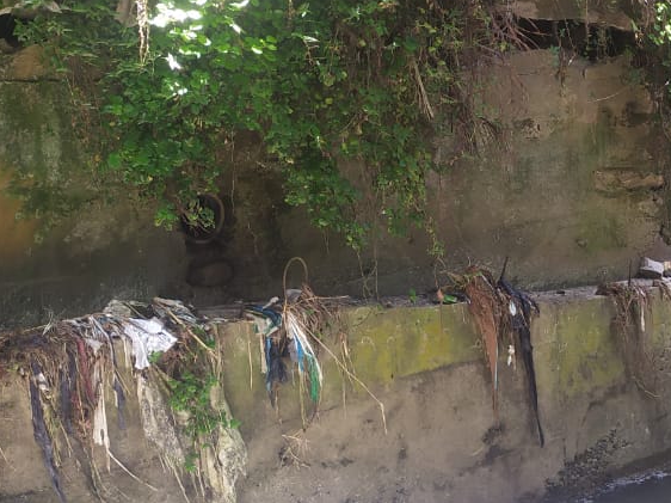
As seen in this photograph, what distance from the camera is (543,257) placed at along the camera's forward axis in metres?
5.47

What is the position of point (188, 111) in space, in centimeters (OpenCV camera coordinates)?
(-57, -56, 396)

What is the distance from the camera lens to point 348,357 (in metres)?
4.19

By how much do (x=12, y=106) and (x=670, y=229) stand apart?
3.79m

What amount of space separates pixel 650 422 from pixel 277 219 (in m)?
2.22

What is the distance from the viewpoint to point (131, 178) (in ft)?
13.3

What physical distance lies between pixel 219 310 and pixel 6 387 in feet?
3.04

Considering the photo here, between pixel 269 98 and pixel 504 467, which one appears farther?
pixel 504 467

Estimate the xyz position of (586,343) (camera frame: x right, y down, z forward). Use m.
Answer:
(1.26, 0.46, 4.85)

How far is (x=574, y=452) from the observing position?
4.88 m

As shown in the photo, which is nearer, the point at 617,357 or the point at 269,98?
the point at 269,98

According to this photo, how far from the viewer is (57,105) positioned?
419 centimetres

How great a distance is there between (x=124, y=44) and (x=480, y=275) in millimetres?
1938

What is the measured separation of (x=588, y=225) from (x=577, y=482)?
4.91 feet

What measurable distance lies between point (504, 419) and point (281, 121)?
5.85 ft

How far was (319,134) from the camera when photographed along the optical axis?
162 inches

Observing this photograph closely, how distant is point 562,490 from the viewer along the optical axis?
4862mm

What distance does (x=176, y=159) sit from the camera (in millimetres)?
3968

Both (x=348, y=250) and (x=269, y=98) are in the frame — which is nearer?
(x=269, y=98)

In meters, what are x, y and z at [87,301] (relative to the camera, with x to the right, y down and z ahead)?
(-1.04, 0.20, 4.40)

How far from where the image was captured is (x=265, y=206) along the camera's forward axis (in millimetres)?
4685
